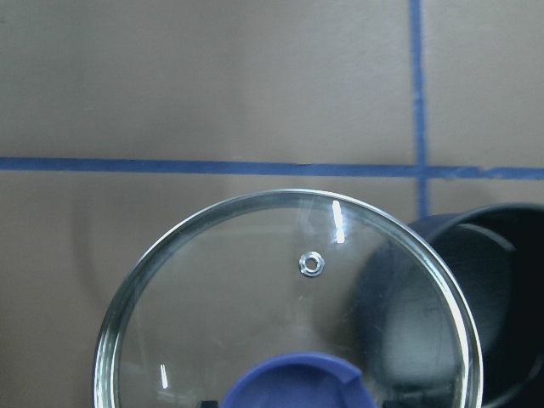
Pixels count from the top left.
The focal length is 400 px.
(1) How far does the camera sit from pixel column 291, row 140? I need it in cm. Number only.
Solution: 31.2
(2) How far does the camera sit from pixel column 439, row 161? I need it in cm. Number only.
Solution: 31.7
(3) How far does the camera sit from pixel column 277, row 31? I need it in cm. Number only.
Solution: 31.4
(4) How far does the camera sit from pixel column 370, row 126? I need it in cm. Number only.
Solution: 31.5
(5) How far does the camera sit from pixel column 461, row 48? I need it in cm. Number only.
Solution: 32.1
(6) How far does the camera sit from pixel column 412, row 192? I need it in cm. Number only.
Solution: 31.5
